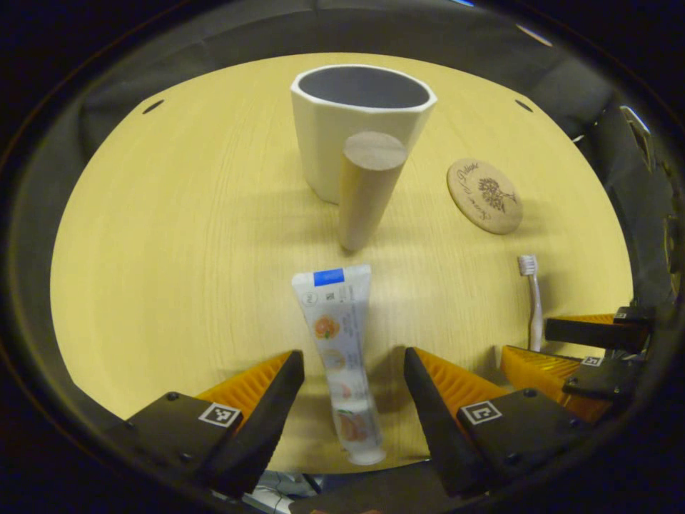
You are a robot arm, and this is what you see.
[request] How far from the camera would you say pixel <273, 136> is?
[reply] The depth is 206 mm.
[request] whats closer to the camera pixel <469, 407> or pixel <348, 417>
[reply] Pixel <469, 407>.
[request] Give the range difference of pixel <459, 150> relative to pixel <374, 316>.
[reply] 48 mm behind.
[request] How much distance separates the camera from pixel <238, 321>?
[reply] Depth: 158 mm.
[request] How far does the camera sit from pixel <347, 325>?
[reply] Somewhere near 159 mm.
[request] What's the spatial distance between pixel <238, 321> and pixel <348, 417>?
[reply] The distance is about 121 mm.
